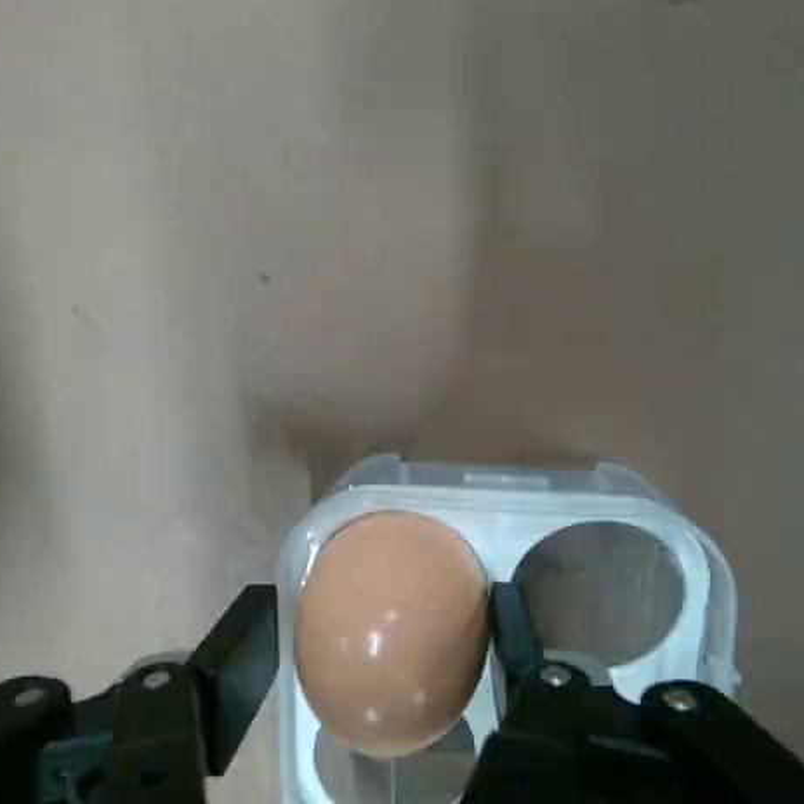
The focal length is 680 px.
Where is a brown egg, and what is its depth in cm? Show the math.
Position in the image: (393, 605)
Edge pixels: (391, 511), (391, 756)
Span in the image = 756 − 511 = 245 px
True span ≈ 4.6 cm
Distance = focal length × true span / span in the image = 680 × 4.6 / 245 = 12.8 cm
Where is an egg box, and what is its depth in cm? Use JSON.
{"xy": [594, 539], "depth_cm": 17.0}
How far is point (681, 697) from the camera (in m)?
0.100
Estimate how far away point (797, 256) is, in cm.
16.7
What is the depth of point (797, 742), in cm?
19.5
